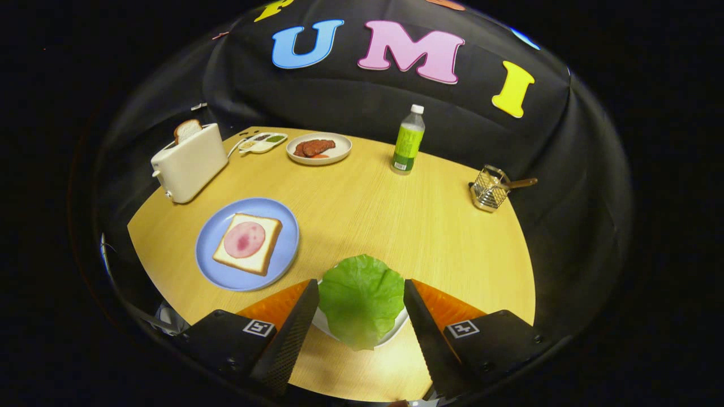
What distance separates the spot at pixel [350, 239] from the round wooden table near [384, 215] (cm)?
Just about 9.4 centimeters.
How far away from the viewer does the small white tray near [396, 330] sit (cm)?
Close to 19.4 centimeters.
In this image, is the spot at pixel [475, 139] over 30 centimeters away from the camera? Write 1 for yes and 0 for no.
1
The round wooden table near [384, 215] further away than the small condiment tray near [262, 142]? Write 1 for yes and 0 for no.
0
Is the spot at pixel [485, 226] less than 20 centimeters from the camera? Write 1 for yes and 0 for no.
0
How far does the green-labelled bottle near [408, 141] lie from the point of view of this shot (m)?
About 0.410 meters.
